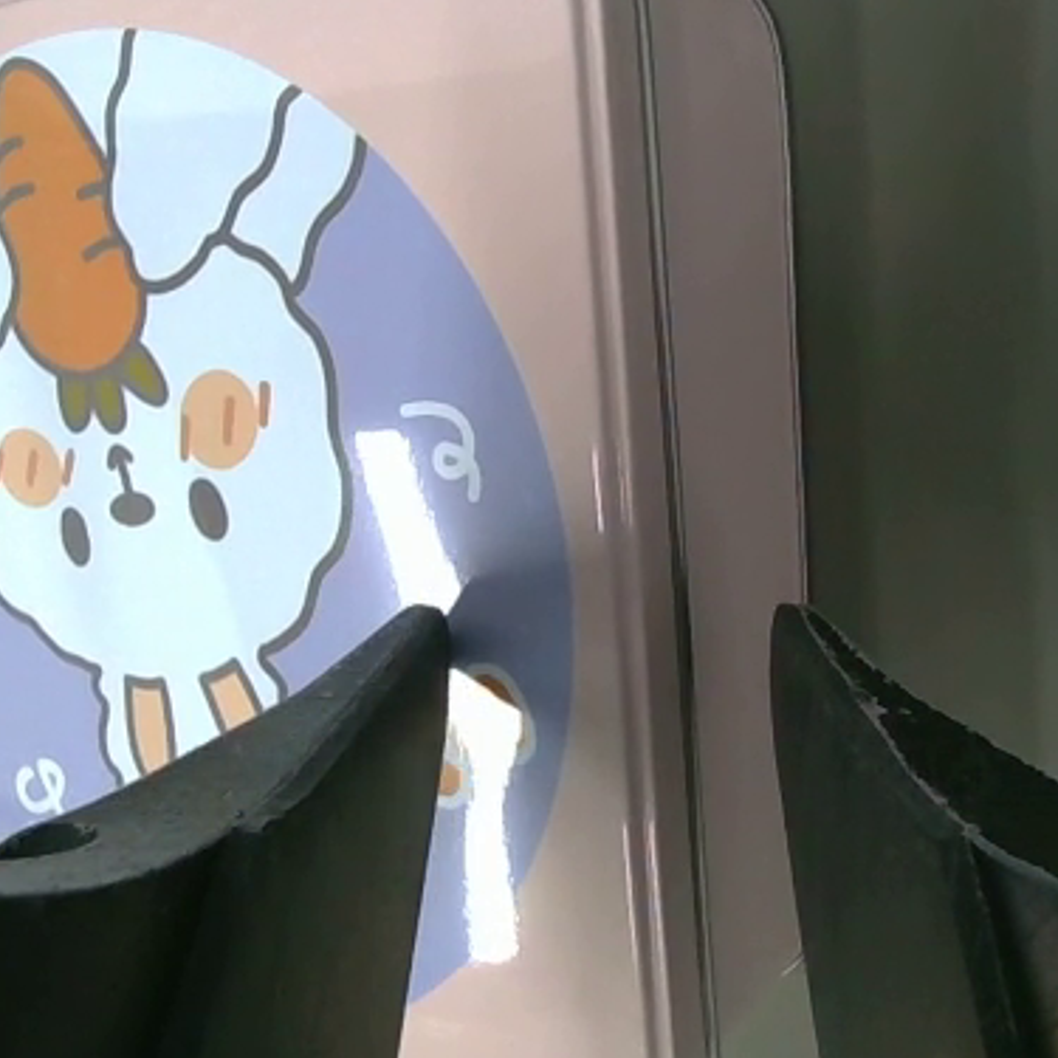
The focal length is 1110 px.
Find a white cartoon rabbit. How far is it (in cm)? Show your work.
Position in the image: (88, 232)
Edges: (42, 43), (286, 635)
Span in the image = √((286 - 42)² + (635 - 43)²) = 640 px
True span ≈ 9.7 cm
Distance from the camera = focal length · true span / span in the image = 1110 · 9.7 / 640 = 16.8 cm
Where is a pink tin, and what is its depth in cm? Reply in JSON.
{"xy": [272, 280], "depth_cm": 15.3}
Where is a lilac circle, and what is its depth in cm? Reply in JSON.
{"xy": [402, 317], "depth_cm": 14.3}
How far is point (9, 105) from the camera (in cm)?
17.2
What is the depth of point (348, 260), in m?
0.15
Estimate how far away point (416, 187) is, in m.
0.14
